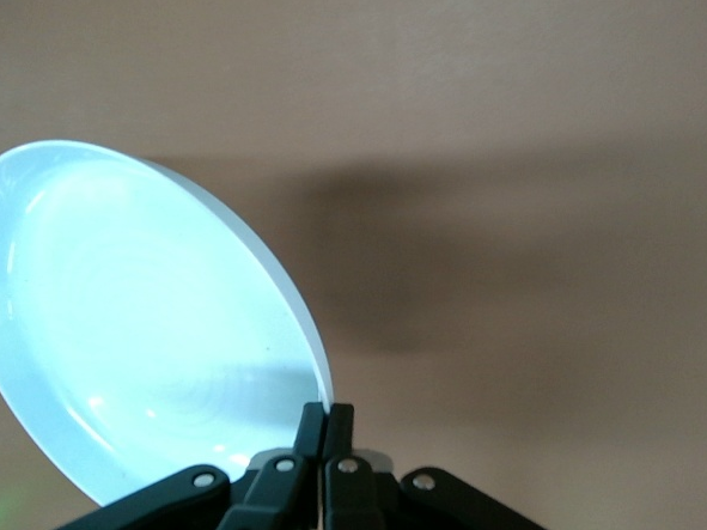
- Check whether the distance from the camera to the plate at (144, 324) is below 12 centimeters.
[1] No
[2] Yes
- 1
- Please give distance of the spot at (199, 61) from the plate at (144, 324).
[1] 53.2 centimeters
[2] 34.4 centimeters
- 2
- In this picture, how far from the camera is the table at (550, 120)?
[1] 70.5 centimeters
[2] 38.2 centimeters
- 2
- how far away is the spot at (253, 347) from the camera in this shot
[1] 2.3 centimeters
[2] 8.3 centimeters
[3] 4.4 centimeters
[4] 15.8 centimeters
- 4
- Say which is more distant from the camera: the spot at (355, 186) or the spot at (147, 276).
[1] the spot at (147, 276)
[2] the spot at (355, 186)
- 2
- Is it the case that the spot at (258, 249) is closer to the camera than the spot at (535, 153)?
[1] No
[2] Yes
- 2
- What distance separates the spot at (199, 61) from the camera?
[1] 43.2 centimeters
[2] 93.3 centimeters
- 1
